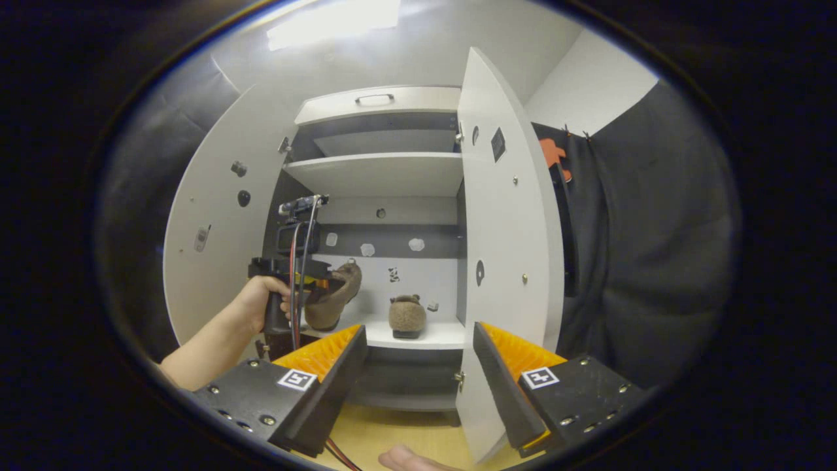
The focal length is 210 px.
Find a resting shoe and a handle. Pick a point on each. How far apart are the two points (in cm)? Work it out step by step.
Resting shoe: pixel (407, 315), depth ≈ 38.5 cm
Handle: pixel (374, 99), depth ≈ 47.1 cm
Offset in the image plane ≈ 64.3 cm
Depth offset = 47.1 − 38.5 = 8.6 cm
Distance = √(offset in the image plane² + depth offset²) = √(64.3² + 8.6²) = 64.9 cm
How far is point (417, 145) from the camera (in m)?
0.635
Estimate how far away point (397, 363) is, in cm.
56.4
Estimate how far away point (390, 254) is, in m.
0.667
